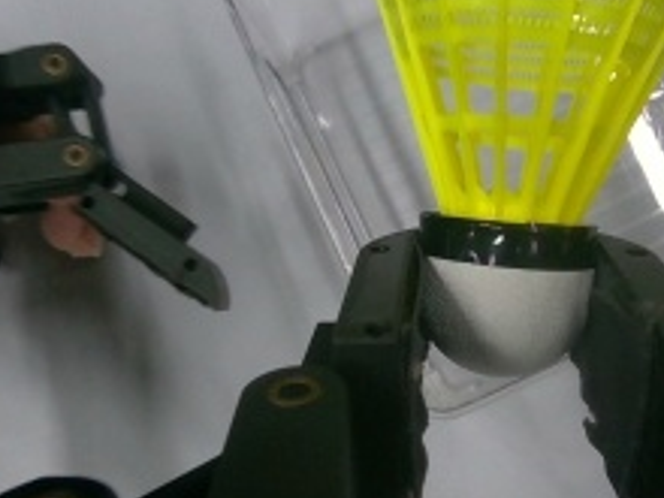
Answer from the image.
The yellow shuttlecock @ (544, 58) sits 0.071 m from the camera.
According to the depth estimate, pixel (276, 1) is 0.279 m from the camera.
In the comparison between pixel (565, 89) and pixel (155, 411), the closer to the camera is pixel (565, 89).
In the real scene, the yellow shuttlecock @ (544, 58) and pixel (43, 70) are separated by 0.135 m, point to point.
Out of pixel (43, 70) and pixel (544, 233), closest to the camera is pixel (544, 233).
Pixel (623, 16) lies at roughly 0.067 m from the camera.
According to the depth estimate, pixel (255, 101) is 0.272 m from the camera.
